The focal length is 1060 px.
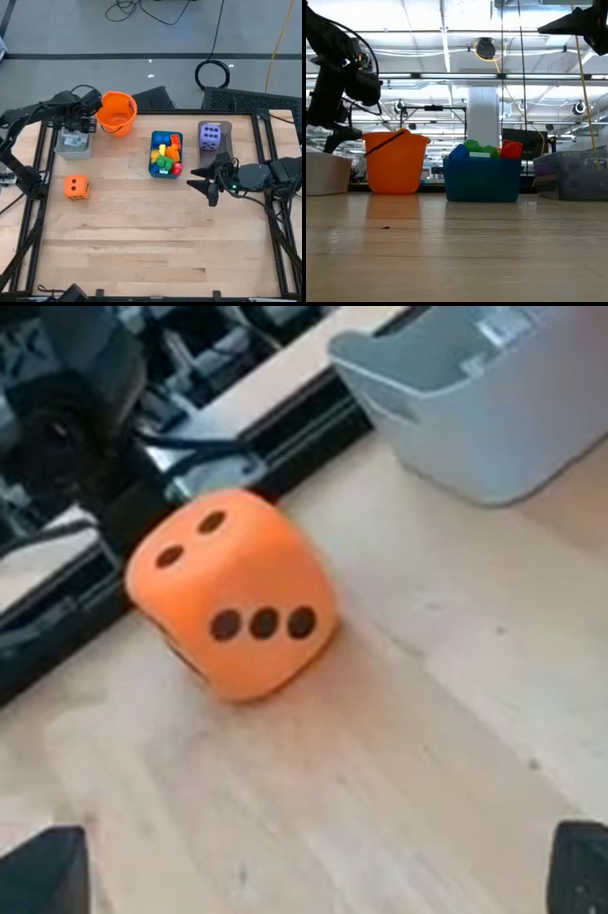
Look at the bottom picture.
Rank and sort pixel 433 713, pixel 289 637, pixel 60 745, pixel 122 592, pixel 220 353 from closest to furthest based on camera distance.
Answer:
pixel 433 713, pixel 289 637, pixel 60 745, pixel 122 592, pixel 220 353

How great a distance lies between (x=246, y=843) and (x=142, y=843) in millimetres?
62

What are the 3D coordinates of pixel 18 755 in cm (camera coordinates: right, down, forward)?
(-17.2, 8.7, 61.4)

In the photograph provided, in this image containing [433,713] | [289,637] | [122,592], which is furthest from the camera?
[122,592]

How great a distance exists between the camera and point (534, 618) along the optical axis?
500 mm

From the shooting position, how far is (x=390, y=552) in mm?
588

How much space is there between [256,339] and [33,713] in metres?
1.786

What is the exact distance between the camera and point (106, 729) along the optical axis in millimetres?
593

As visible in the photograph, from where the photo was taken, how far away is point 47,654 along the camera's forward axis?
66.1 cm

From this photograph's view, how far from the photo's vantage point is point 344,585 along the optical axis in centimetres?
58.6

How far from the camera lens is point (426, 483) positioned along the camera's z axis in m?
0.620

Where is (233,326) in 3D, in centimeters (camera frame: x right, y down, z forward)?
(-15.6, -59.8, 229.1)

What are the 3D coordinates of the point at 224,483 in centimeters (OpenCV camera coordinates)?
(-5.3, -7.9, 67.8)

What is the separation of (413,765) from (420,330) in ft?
0.956

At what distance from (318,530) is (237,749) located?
165mm

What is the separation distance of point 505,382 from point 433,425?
0.142ft

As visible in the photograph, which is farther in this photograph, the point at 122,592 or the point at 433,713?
the point at 122,592

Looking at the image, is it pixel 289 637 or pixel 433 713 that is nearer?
pixel 433 713

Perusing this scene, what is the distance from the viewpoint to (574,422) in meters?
0.554

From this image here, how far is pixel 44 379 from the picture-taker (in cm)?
58.0

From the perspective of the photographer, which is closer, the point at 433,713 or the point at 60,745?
the point at 433,713

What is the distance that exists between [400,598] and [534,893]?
0.658ft

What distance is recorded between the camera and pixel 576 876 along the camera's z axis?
0.328 feet
